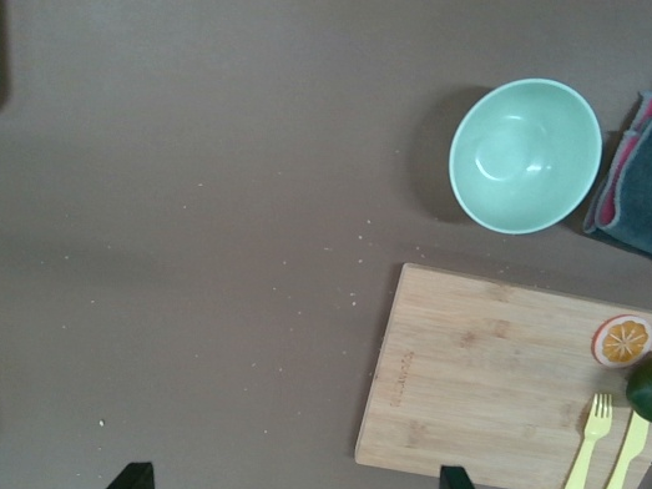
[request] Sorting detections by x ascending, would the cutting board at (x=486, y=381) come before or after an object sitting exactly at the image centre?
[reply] after
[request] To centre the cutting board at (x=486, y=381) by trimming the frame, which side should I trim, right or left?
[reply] left
